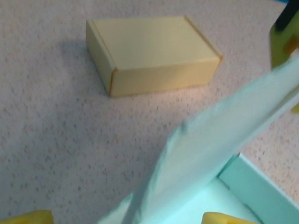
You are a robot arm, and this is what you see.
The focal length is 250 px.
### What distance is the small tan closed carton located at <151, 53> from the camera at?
About 11.8 inches.

